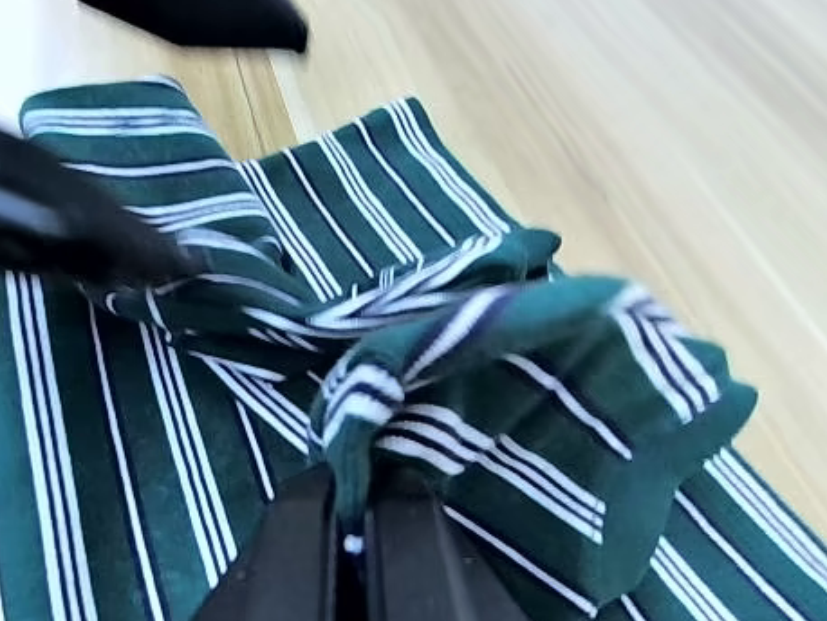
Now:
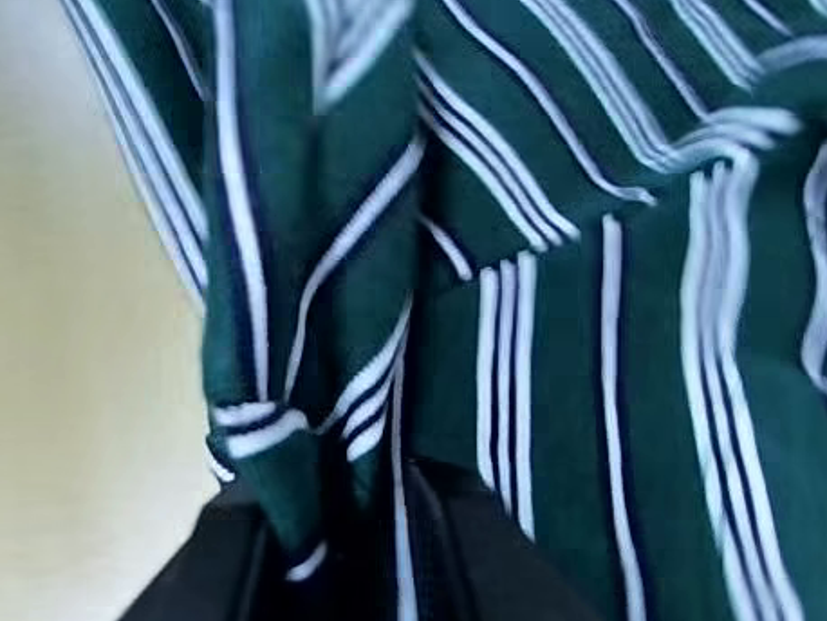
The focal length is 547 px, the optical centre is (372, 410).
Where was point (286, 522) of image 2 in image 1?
on the gripper
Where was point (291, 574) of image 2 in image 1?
on the gripper
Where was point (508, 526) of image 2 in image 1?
on the gripper
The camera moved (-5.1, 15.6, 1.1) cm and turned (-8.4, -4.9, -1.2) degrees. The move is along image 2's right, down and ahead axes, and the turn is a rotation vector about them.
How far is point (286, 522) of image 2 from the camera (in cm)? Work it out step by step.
Same point in image 1: it moves with the camera, so can't triangulate
Estimated depth ~ 7.6 cm
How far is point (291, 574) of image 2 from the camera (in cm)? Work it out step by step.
Same point in image 1: it moves with the camera, so can't triangulate
Estimated depth ~ 7.6 cm
